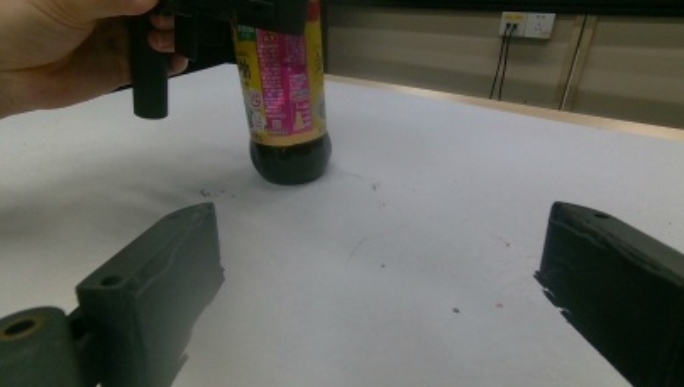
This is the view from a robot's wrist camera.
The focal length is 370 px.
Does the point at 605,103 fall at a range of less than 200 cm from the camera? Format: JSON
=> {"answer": true}
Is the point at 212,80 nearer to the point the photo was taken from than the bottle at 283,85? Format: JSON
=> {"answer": false}
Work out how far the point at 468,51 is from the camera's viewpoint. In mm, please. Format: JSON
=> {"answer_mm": 1433}
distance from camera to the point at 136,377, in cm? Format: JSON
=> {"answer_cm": 6.1}
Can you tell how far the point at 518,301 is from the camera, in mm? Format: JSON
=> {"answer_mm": 180}
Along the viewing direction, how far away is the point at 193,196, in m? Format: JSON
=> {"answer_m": 0.278}
